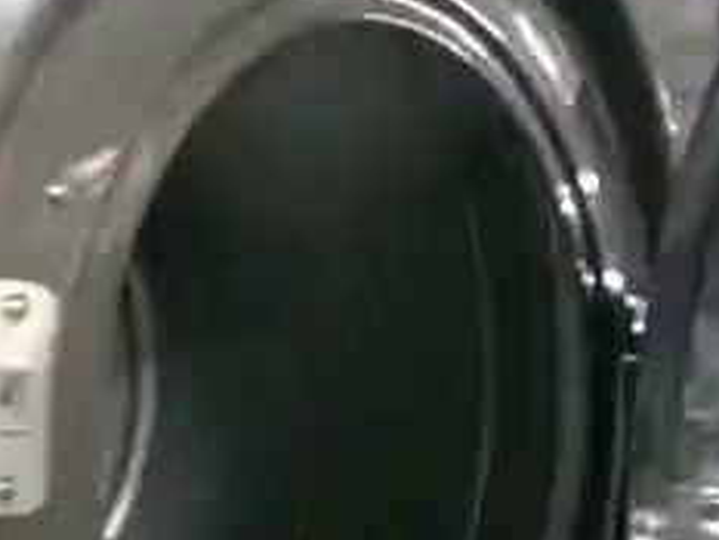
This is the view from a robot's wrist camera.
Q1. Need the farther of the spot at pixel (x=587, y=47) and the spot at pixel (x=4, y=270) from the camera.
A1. spot at pixel (x=587, y=47)

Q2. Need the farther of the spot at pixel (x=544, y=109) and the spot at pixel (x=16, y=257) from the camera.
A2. spot at pixel (x=544, y=109)

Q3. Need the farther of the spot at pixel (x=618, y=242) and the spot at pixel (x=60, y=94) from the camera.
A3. spot at pixel (x=618, y=242)

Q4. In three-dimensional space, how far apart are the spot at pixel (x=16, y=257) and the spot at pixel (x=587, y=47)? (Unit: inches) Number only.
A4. 15.5

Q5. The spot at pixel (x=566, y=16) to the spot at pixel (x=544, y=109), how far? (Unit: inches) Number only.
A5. 2.1

